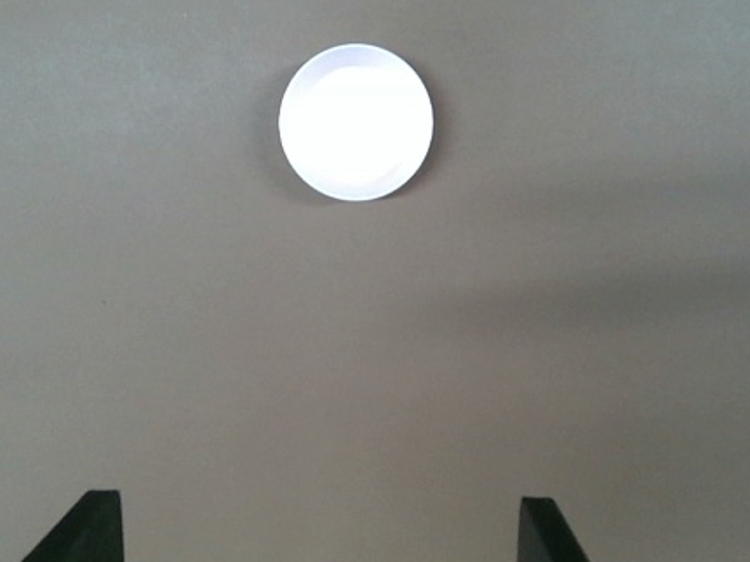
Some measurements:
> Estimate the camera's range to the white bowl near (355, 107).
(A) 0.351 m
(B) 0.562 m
B
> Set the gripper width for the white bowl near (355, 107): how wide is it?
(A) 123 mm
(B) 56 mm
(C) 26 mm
A
